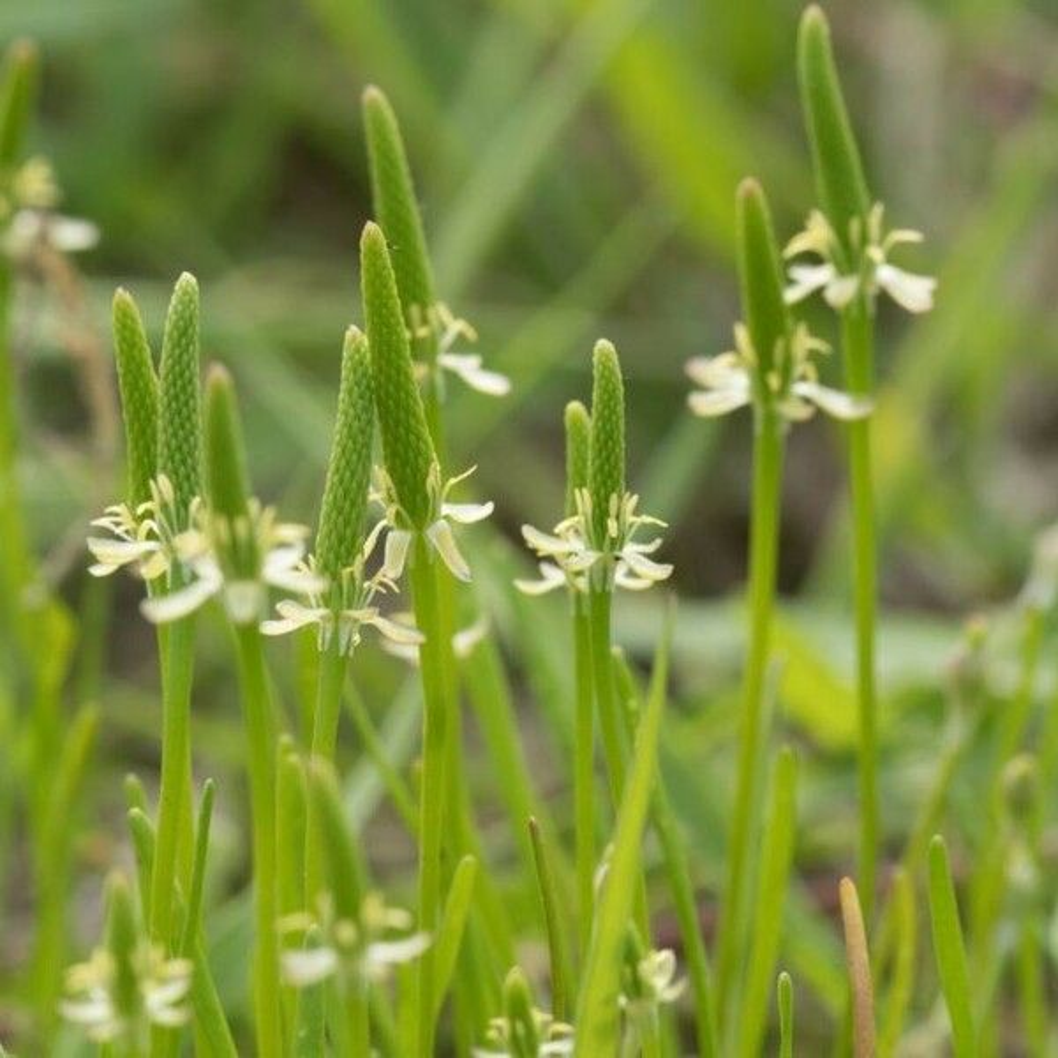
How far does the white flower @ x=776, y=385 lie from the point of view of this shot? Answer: 0.250 metres
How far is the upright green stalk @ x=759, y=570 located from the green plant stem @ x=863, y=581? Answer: 0.008 metres
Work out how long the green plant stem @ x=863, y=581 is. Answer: 0.046 metres
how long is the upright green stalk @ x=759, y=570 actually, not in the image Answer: 0.060 metres
